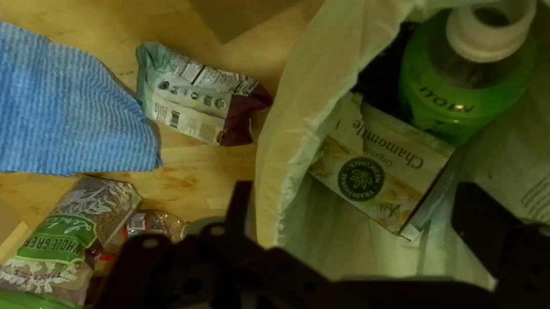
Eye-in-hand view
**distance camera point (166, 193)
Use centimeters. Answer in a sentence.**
In camera coordinates, point (166, 193) has a depth of 54.5 centimeters.

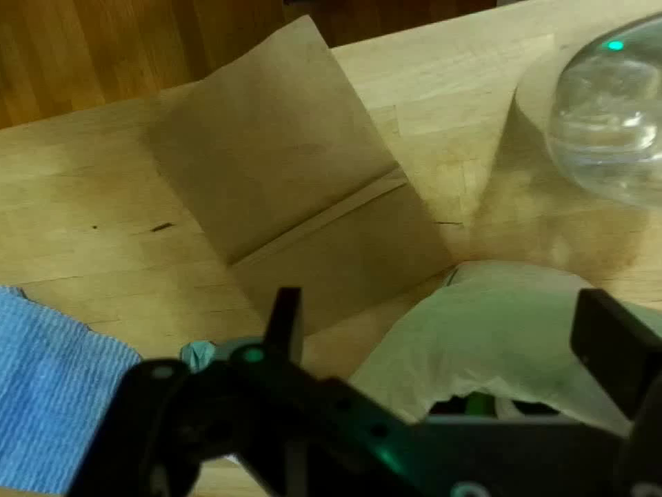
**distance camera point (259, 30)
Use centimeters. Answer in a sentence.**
In camera coordinates, point (259, 30) has a depth of 126.6 centimeters.

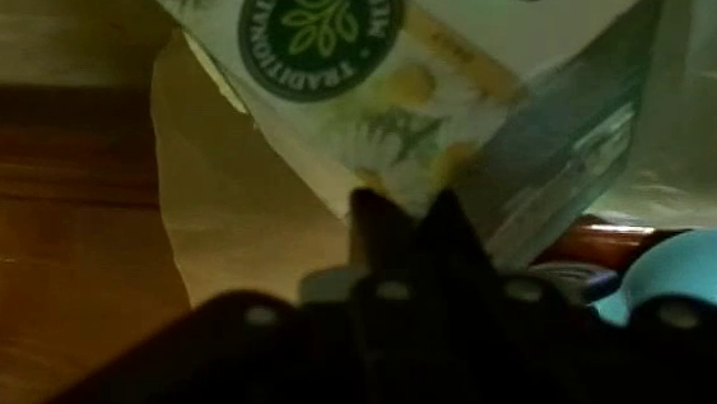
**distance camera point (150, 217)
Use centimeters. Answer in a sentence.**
In camera coordinates, point (150, 217) has a depth of 44.2 centimeters.

